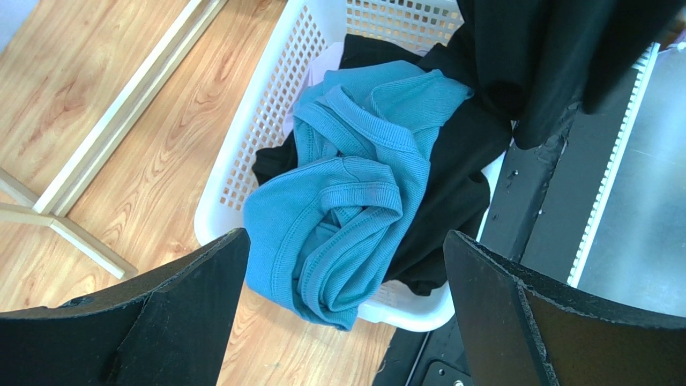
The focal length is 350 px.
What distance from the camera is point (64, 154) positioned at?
48.8 cm

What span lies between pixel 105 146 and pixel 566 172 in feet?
1.977

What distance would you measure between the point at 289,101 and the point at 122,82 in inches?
10.91

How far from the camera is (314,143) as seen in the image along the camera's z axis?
13.37 inches

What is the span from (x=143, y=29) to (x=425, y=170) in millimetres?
505

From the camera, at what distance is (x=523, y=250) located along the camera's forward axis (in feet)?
1.354

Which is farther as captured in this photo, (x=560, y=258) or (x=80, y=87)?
(x=80, y=87)

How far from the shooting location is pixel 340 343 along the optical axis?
409mm

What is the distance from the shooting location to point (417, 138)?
0.294 metres

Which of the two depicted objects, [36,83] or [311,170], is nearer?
[311,170]

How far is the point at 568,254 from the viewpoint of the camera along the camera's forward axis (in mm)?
406

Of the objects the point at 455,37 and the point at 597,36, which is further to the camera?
the point at 455,37

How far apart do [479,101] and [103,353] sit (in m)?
0.327

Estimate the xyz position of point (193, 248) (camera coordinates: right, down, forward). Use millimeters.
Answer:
(-199, 67, 445)

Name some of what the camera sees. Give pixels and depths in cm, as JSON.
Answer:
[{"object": "white perforated plastic basket", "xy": [265, 121], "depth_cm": 39.1}, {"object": "crumpled blue ribbed garment", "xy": [347, 201], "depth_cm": 29.2}]

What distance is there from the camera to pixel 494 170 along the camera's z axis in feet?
1.078

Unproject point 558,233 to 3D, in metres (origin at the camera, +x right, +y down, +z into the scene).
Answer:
(0.250, 0.044, 0.411)

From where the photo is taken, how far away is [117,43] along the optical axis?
0.521 m
